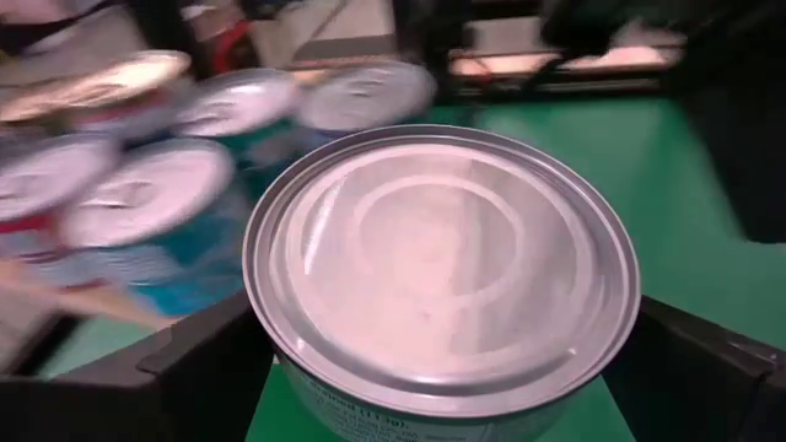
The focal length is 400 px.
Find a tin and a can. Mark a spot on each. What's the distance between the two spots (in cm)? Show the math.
Tin: pixel (47, 177), depth ~ 23.7 cm
Can: pixel (440, 269), depth ~ 8.6 cm
Gap across the image ~ 22.3 cm
Depth gap = 23.7 - 8.6 = 15.1 cm
Distance = sqrt(gap across the image**2 + depth gap**2) = sqrt(22.3**2 + 15.1**2) = 26.9 cm
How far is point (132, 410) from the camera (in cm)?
5.4
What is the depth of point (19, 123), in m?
0.28
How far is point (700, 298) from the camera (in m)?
0.34
